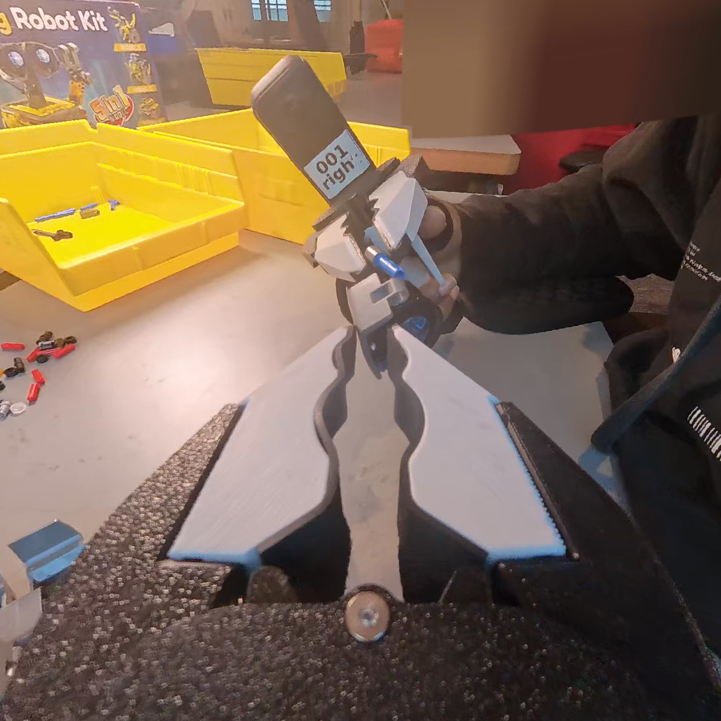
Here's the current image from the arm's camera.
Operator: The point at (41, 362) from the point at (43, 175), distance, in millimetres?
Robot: approximately 350 millimetres
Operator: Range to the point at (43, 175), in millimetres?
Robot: approximately 520 millimetres
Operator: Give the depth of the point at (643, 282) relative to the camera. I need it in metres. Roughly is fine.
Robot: approximately 0.42 metres
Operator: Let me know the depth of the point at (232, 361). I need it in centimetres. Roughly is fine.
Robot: approximately 32 centimetres
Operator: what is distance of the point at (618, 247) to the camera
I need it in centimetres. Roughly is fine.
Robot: approximately 34 centimetres
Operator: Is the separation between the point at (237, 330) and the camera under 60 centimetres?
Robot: yes
